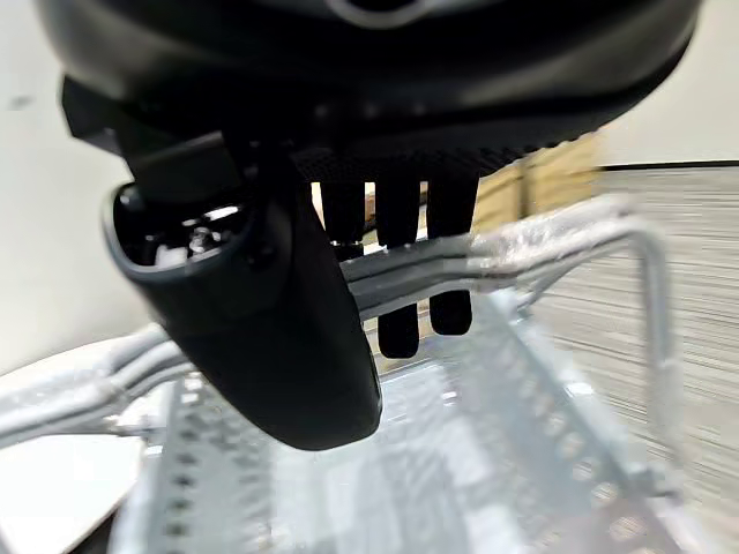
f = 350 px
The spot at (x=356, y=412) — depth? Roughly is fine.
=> 8 cm.
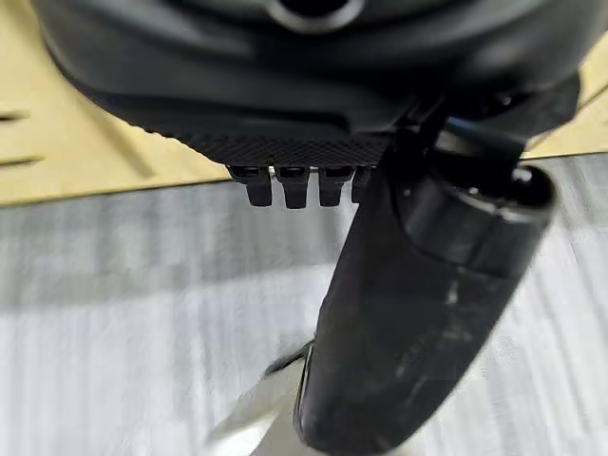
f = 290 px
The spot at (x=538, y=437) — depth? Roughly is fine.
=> 57 cm.
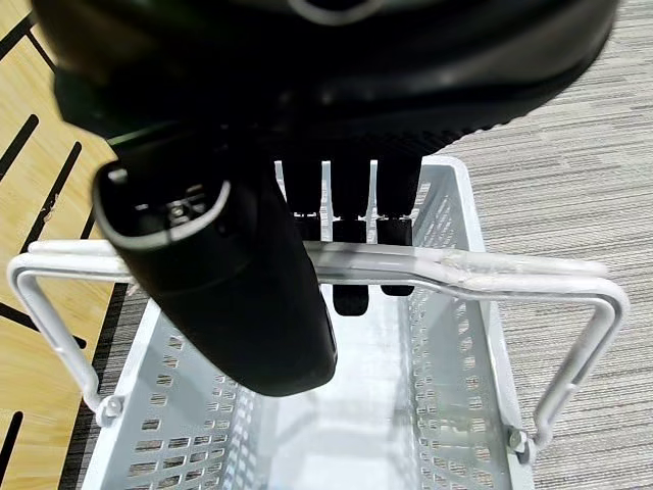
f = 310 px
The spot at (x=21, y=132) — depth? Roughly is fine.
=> 49 cm.
